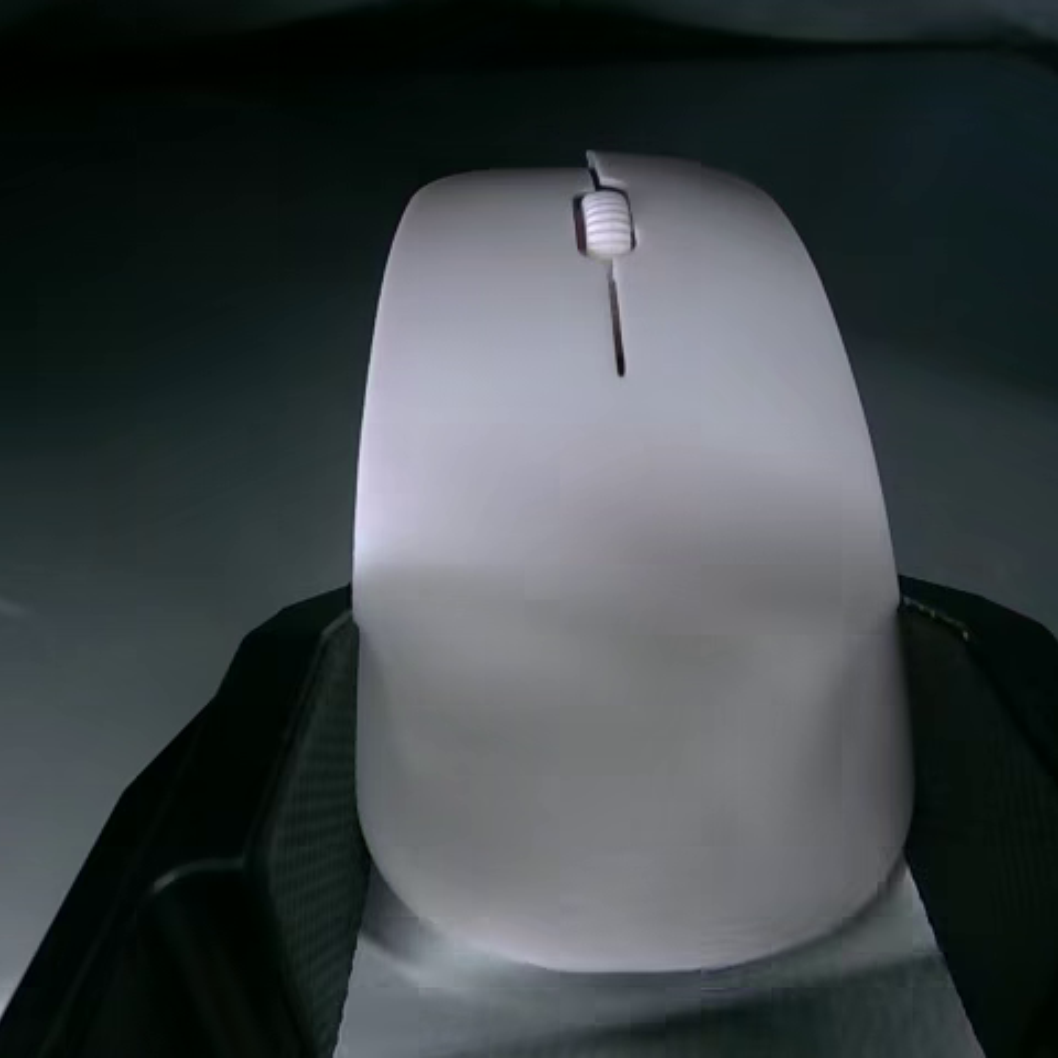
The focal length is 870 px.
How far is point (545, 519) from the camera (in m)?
0.085
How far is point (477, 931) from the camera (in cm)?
8.1
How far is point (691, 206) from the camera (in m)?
0.111
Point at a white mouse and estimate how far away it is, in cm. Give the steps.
Location: (635, 759)
Endpoints: (355, 569), (890, 557)
Apparent size = √((890 − 355)² + (569 − 557)²) = 535 px
Actual size ≈ 5.3 cm
Depth = focal length × actual size / apparent size = 870 × 5.3 / 535 = 8.6 cm
